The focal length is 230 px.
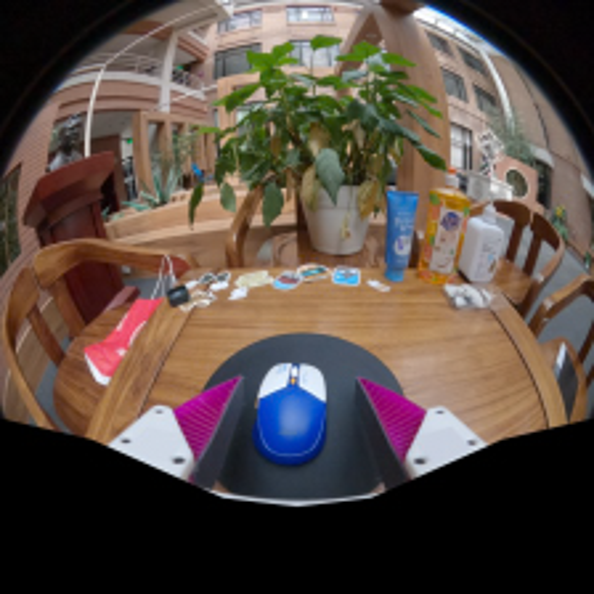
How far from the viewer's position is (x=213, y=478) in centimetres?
7.5

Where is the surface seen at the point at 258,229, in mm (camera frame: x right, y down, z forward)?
(-222, -382, 1278)

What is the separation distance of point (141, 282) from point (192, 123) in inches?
242.19

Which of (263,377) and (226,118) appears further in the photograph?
(226,118)

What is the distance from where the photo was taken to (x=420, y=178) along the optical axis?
46.24 inches

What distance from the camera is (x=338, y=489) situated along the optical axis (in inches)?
5.34

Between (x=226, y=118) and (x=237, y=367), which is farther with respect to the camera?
(x=226, y=118)

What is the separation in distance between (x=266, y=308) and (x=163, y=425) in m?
0.269

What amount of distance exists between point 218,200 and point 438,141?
1.700 m

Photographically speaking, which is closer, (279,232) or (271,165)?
(271,165)

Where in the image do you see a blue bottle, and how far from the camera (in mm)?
[401, 234], 349 mm

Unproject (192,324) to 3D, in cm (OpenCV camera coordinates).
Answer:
(-15.6, 4.2, 31.8)

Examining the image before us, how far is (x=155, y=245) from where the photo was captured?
56.76 inches

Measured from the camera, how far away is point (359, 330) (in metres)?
0.298

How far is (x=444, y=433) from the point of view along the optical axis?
72 mm

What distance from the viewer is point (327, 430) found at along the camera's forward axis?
7.08 inches

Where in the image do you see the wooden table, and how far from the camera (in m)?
[478, 359], 0.228 m

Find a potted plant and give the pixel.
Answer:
(330, 147)

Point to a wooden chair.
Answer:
(49, 306)

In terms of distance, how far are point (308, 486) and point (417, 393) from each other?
0.482ft

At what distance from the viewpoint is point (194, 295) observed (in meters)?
0.379

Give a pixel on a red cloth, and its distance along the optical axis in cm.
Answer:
(120,338), 48.2 cm
